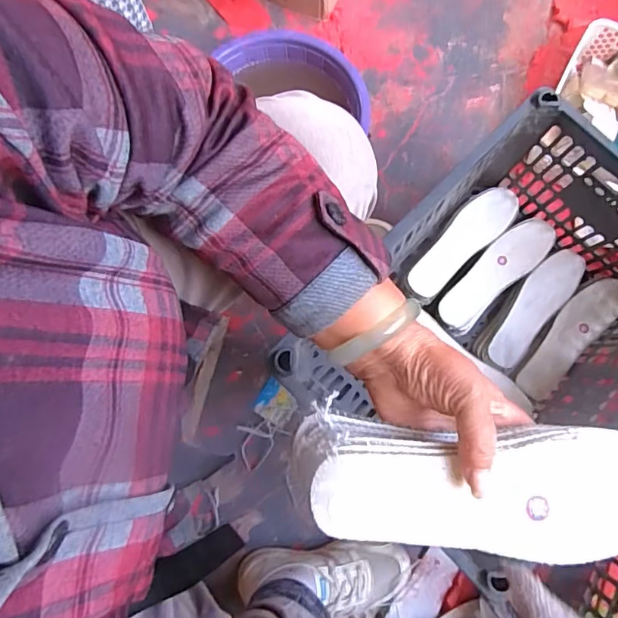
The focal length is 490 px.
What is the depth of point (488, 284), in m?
0.785
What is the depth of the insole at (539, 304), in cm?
78.5
